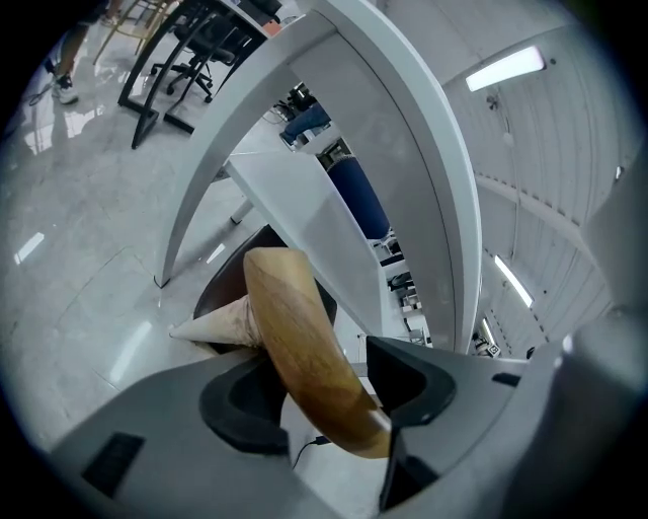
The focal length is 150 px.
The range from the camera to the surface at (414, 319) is 384.1 cm.
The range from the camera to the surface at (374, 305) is 44.4 cm.
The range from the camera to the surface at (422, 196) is 10.3 cm.
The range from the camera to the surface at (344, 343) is 125.6 cm.
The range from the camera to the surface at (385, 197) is 12.3 cm.
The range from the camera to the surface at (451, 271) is 13.0 cm.
